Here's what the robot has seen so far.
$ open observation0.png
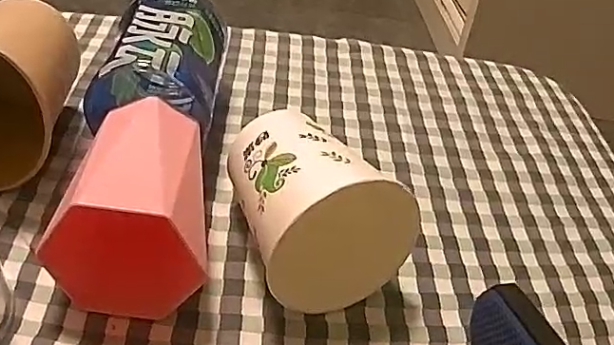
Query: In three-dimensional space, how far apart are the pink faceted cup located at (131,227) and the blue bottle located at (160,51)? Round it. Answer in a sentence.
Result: The segment joining the pink faceted cup located at (131,227) and the blue bottle located at (160,51) has a length of 0.11 m.
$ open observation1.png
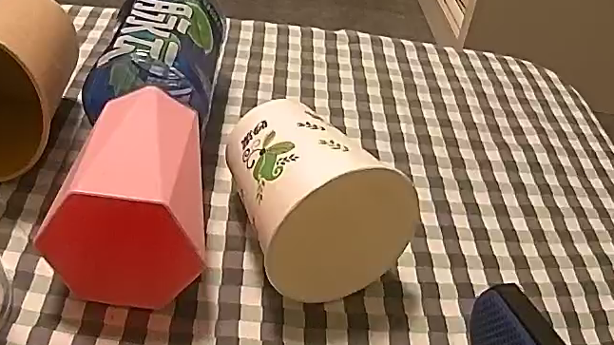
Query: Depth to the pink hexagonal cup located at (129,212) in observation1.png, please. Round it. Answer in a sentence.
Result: The estimated depth of the pink hexagonal cup located at (129,212) in observation1.png from the camera is 0.21 m.
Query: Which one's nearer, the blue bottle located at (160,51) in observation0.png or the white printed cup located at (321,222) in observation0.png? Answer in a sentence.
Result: Checking the blue bottle located at (160,51) in observation0.png against the white printed cup located at (321,222) in observation0.png, the one with less depth is the white printed cup.
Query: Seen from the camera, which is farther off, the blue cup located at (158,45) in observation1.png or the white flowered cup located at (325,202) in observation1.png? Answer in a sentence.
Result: Out of the blue cup located at (158,45) in observation1.png and the white flowered cup located at (325,202) in observation1.png, the one further from the camera is the blue cup.
